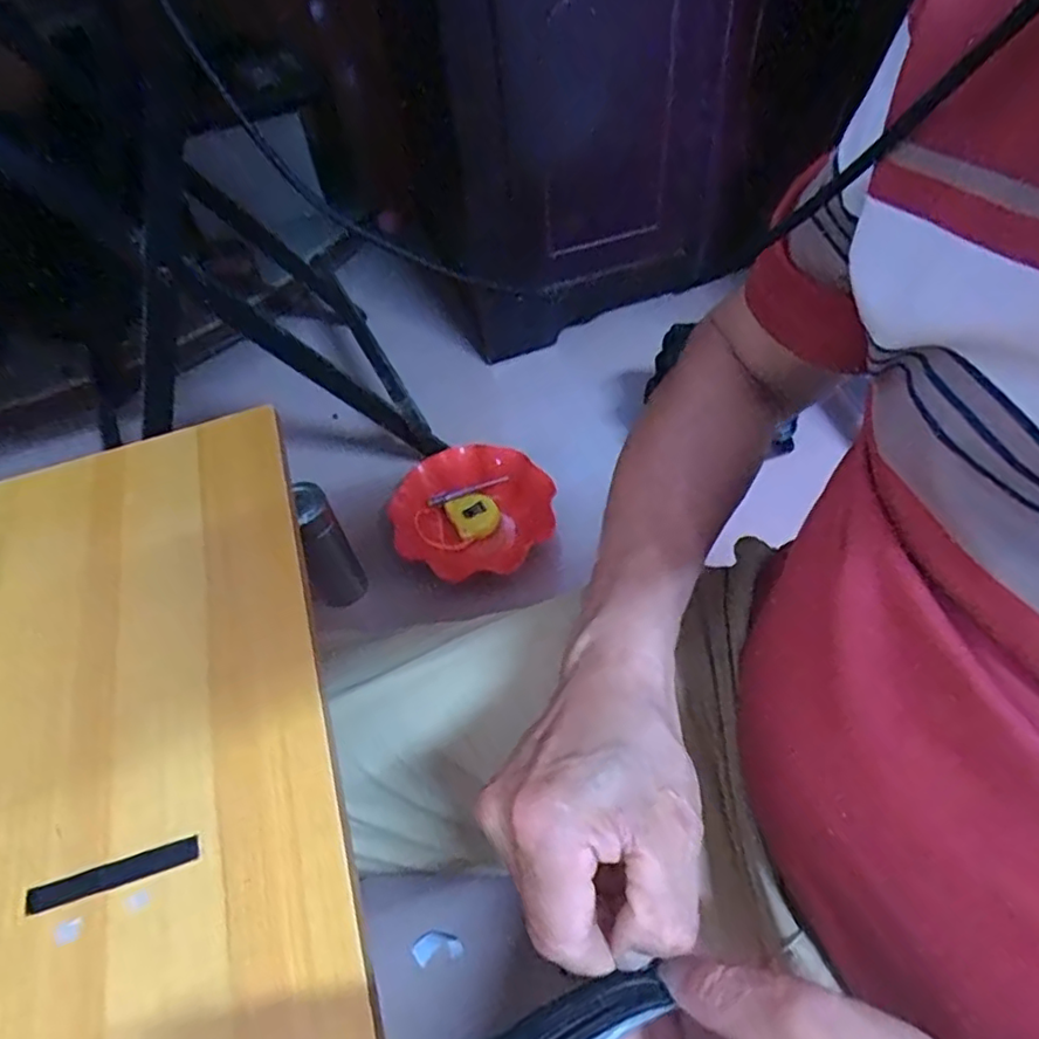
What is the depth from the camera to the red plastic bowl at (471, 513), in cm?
97.2
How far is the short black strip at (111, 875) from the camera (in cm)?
29.0
